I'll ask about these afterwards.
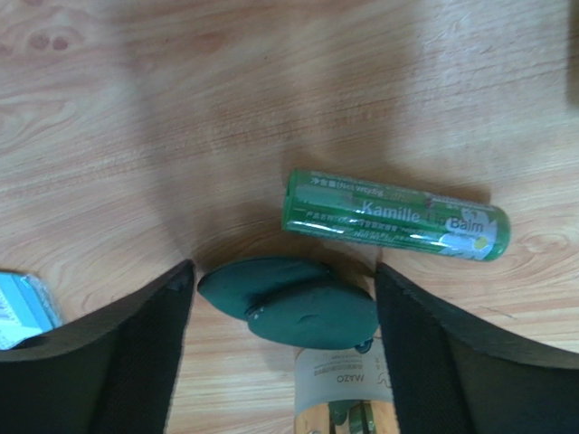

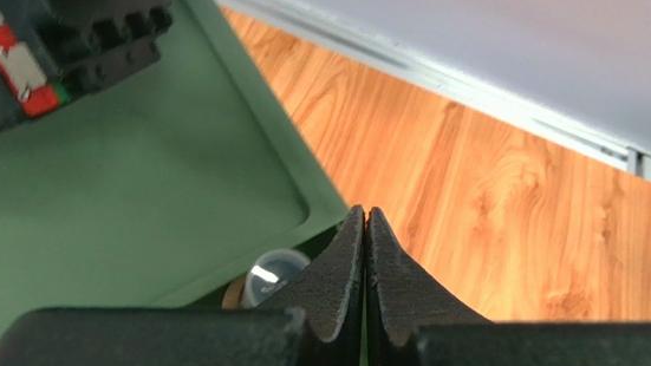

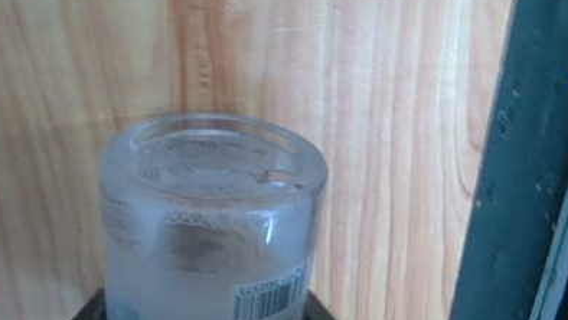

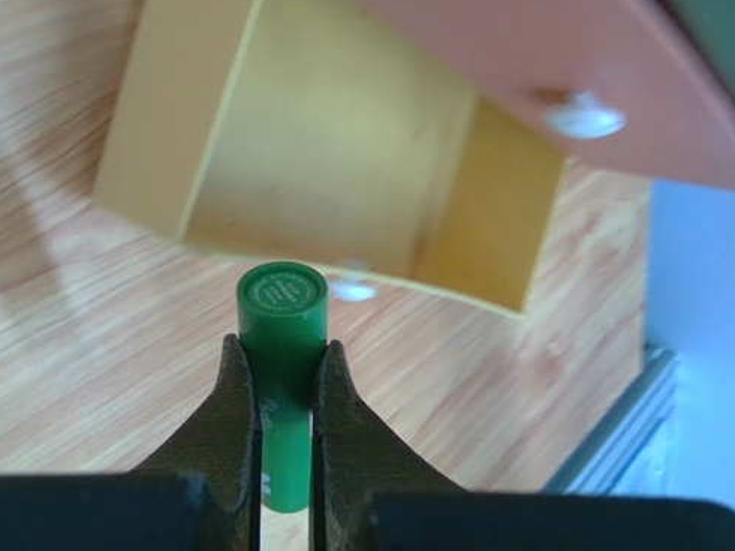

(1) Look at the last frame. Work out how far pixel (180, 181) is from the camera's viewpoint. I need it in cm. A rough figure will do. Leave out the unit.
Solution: 16
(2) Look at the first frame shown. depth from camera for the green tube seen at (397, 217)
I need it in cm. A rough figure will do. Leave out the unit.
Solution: 11
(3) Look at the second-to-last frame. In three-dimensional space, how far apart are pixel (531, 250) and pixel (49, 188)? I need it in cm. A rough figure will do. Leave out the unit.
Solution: 13
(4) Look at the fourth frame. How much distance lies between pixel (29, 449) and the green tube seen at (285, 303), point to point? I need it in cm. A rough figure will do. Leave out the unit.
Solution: 15
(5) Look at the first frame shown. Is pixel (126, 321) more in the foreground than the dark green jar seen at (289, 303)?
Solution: yes
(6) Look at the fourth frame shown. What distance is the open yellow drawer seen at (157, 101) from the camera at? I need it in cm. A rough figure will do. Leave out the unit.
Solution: 18
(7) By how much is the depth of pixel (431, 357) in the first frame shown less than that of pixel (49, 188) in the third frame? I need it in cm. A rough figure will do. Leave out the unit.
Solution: 4
